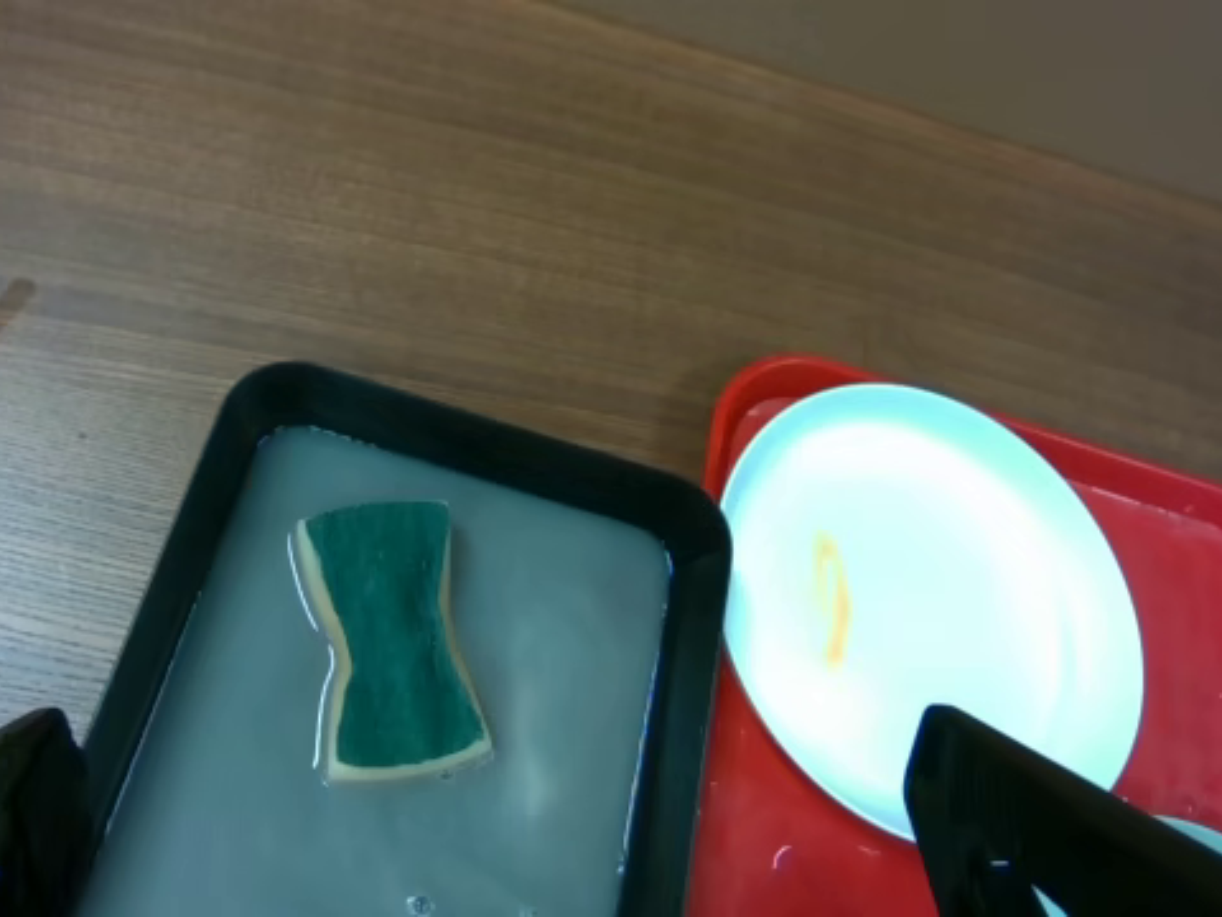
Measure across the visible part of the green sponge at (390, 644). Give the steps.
Actual size ≈ 9.1 cm
Edges: (371, 506), (410, 776)
Apparent size = √((410 - 371)² + (776 - 506)²) = 273 px
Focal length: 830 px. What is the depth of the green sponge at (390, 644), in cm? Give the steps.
Distance = focal length · actual size / apparent size = 830 · 9.1 / 273 = 27.7 cm
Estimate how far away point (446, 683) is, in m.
0.272
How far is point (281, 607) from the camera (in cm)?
29.9
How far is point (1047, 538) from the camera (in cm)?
35.6
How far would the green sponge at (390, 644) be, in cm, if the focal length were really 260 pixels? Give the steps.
Distance = focal length · actual size / apparent size = 260 · 9.1 / 273 = 8.7 cm
